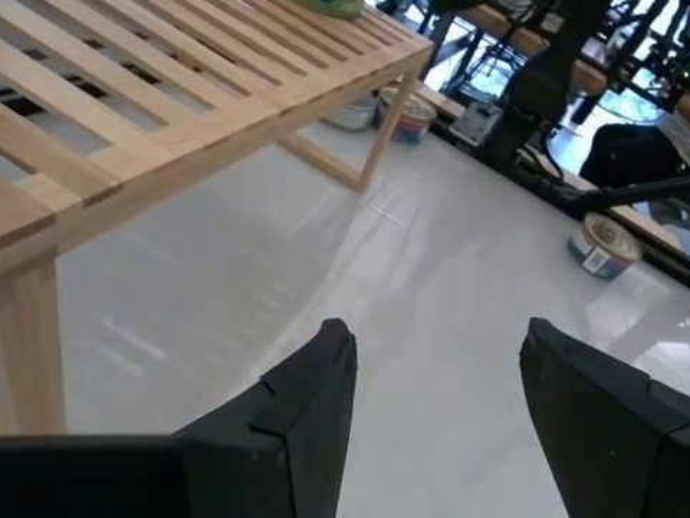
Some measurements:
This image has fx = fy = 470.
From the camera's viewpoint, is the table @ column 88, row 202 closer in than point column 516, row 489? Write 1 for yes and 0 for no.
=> 1
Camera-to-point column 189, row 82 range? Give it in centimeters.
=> 18.3 centimeters
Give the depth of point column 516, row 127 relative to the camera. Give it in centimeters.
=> 64.6 centimeters
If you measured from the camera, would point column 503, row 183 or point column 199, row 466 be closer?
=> Point column 199, row 466
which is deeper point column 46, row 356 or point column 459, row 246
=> Point column 459, row 246
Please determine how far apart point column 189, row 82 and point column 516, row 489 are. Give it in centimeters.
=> 31.6 centimeters
